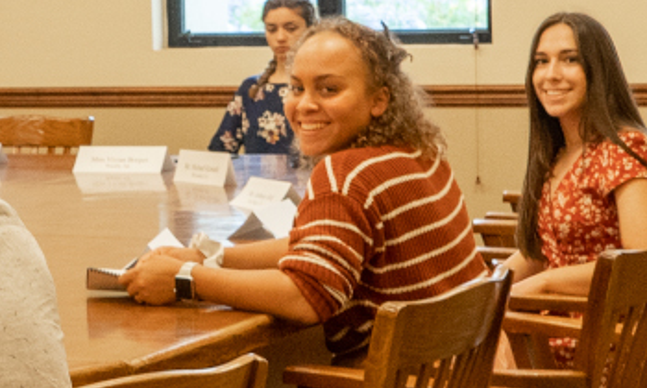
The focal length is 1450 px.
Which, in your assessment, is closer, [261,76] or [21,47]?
[261,76]

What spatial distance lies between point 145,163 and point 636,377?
2.30 meters

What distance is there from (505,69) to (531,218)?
2435mm

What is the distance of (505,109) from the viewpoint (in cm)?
540

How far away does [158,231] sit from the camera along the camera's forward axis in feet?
9.47

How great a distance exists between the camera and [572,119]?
2.96 m

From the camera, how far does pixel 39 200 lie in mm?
3496

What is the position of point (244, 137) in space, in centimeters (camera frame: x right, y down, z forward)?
(-27, -19, 499)

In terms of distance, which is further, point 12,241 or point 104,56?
point 104,56

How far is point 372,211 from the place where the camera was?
216cm

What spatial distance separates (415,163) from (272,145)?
2.69 metres

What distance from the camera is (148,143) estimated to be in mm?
5852

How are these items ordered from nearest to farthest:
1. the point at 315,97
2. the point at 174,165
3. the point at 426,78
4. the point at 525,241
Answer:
the point at 315,97, the point at 525,241, the point at 174,165, the point at 426,78

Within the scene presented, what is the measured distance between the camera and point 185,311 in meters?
2.11

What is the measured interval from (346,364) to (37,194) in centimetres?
157

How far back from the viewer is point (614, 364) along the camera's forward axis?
2.11 meters

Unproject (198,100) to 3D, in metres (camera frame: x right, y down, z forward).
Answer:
(-0.50, -0.37, 5.78)

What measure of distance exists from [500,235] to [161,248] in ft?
5.33

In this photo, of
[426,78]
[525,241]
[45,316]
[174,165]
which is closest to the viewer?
[45,316]

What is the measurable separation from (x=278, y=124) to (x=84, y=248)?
2.25 meters

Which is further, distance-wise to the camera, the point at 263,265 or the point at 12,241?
the point at 263,265

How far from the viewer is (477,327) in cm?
177

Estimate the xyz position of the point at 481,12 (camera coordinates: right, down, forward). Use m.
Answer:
(0.59, -0.68, 5.50)
